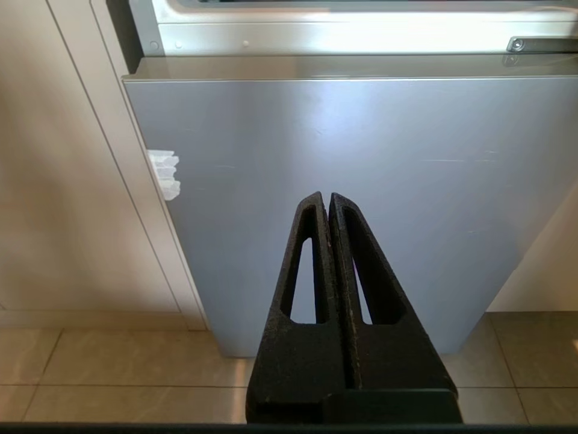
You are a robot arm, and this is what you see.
Is the spot at pixel (507, 232) nearer the camera than the spot at pixel (454, 52), or is it the reverse? The spot at pixel (454, 52).
Do you think the spot at pixel (81, 328) or the spot at pixel (495, 102) is closer to the camera? The spot at pixel (495, 102).
In this image, which is closer: the spot at pixel (197, 272) or the spot at pixel (463, 122)? The spot at pixel (463, 122).
how about the spot at pixel (424, 234), is it farther than 30 centimeters from the camera
(Y/N) Y.
dist the spot at pixel (81, 328) to the spot at pixel (463, 122)? Approx. 109.6 centimeters.
Distance from the spot at pixel (424, 234) to the spot at pixel (197, 272)? Approx. 41.3 centimeters.
Next, the distance between the spot at pixel (507, 232) and the spot at pixel (454, 52). Approx. 32.8 centimeters.
